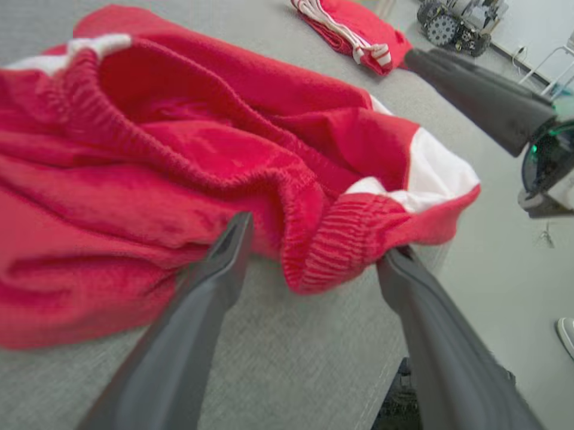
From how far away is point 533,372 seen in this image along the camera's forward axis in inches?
23.87

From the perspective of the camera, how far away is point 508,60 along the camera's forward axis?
2665 mm

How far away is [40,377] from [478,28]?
309.0cm

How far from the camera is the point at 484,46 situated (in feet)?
7.56

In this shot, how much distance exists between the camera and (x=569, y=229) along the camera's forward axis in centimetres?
104.8

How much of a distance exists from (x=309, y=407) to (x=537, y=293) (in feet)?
3.12

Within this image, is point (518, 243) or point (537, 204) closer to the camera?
point (537, 204)

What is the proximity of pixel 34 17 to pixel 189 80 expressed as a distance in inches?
6.69

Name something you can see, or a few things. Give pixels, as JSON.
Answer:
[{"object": "elastic waistband", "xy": [333, 251]}]

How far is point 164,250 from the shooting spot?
0.395ft

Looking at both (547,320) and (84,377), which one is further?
(547,320)

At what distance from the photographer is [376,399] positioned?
0.515 ft

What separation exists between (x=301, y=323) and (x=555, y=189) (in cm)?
14.0

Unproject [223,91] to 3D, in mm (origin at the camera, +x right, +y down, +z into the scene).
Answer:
(-32, -62, 145)

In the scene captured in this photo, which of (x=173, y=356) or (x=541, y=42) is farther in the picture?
(x=541, y=42)

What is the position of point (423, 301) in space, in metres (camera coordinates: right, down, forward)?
(0.034, 0.021, 0.071)

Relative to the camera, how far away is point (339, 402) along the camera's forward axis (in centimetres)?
14.7

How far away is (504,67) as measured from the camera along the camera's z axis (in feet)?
8.05
